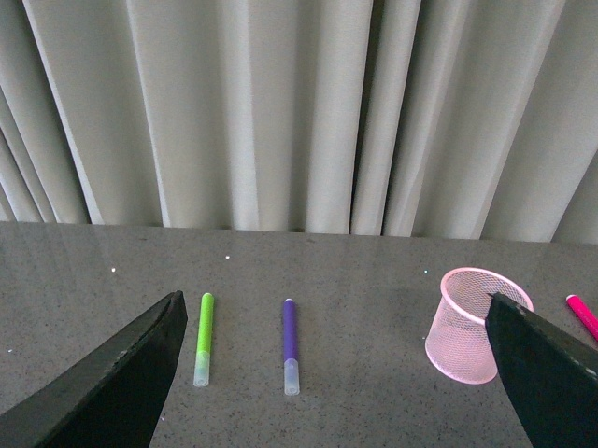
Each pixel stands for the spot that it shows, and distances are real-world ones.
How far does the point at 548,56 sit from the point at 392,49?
244mm

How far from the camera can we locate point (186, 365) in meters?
0.411

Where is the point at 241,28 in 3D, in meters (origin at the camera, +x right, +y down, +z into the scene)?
(-0.075, -0.262, 0.483)

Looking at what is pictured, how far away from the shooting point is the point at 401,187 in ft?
2.049

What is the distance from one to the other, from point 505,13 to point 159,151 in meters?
0.524

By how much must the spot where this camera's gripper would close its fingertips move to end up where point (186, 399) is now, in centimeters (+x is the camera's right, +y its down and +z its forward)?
(-12.3, 15.1, 27.4)

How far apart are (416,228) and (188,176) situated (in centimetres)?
42.1

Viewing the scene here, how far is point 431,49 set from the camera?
1.652ft

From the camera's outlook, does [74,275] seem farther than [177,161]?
No

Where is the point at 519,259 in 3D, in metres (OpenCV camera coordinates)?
(0.374, 0.052, 0.629)

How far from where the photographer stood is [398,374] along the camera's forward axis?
41.5 centimetres

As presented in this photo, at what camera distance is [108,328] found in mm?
452

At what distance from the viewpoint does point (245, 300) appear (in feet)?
1.663

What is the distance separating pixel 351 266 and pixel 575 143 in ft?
1.309

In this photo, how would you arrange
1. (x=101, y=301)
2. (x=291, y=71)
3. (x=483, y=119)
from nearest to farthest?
1. (x=101, y=301)
2. (x=291, y=71)
3. (x=483, y=119)

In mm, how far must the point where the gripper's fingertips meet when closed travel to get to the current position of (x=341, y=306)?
416

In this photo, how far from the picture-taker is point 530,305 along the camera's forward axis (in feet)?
1.241

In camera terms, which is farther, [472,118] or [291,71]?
[472,118]

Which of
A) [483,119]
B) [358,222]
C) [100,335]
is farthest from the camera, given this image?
[358,222]

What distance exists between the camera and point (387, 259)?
1.990 feet

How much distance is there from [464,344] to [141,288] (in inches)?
16.27

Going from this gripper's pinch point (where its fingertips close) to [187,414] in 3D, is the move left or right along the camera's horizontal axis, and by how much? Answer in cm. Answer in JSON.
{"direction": "left", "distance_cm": 11.8}

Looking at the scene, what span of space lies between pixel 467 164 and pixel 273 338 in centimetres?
42.8

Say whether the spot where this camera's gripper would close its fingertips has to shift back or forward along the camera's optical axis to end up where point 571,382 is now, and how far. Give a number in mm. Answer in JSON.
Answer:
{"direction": "back", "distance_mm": 29}

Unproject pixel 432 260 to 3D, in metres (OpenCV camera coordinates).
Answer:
(0.219, 0.052, 0.611)

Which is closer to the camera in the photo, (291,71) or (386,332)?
(386,332)

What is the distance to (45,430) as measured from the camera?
56mm
